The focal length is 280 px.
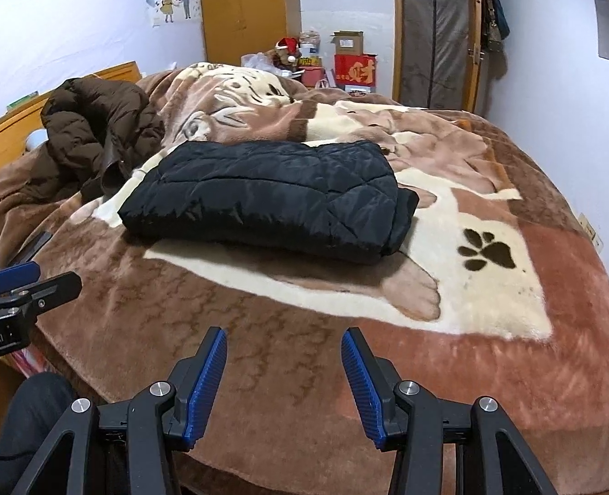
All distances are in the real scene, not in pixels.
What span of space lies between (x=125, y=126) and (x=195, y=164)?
390 millimetres

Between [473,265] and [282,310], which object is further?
[473,265]

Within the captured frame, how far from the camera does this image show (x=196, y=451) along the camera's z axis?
0.213m

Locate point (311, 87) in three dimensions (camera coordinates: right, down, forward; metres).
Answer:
(0.089, -1.490, 2.307)

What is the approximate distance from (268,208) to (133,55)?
1.974m

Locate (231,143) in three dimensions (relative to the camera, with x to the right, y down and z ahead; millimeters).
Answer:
(-216, -319, 788)

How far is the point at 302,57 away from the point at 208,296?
2.618 m

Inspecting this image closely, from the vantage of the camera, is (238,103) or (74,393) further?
(238,103)

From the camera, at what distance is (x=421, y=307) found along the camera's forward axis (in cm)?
37.0

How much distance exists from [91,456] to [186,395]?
0.118 ft

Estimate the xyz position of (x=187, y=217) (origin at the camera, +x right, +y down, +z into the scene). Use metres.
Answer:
(-0.186, -0.050, 0.420)

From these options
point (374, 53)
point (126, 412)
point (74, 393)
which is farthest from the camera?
point (374, 53)

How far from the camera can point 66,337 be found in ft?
0.942

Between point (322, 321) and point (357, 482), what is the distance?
0.678 ft

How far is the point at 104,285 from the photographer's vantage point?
0.376 m

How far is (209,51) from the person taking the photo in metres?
2.058

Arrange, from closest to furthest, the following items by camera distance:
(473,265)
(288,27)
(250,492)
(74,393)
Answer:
(250,492), (74,393), (473,265), (288,27)

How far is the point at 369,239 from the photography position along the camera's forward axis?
1.241 feet

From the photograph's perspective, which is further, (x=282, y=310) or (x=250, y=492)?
(x=282, y=310)

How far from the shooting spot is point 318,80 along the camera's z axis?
234.0cm

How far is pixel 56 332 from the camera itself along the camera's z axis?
0.953 feet

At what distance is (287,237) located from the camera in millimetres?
402
